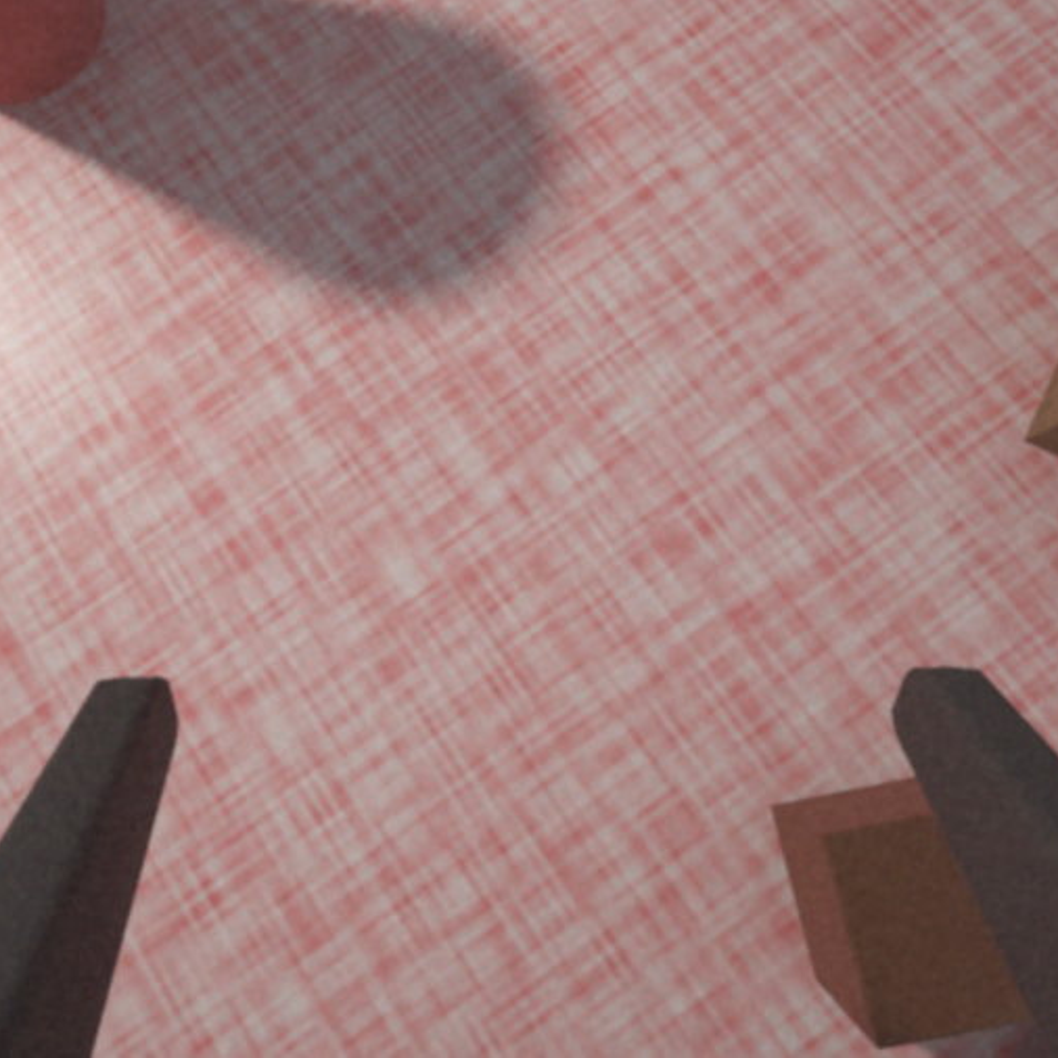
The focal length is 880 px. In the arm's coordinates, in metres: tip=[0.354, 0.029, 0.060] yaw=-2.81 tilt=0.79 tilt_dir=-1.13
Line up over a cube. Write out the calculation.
Cube: at (891, 916)
Where the gripper would land, going straight down: (538, 680)
Error right in the picture ≈ 0.059 m
Error up in the picture ≈ -0.039 m
Picture right, in the arm's axes = (cos(yaw), sin(yaw)) = (cos(-2.81), sin(-2.81)) = (-0.946, -0.326)
Picture up, in the arm's axes = (-sin(yaw), cos(yaw)) = (0.326, -0.946)
Move = error right · picture right + error up · picture up = 0.059 · (-0.946, -0.326) + (-0.039) · (0.326, -0.946) = (-0.069, 0.018) m
Goal = tip + move = (0.354, 0.029) + (-0.069, 0.018) = (0.285, 0.047) m
Distance to move = √((-0.069)² + 0.018²) = 0.071 m
Lined up to begin with (within 0.02 m)? 0.071 ≥ 0.02, so no
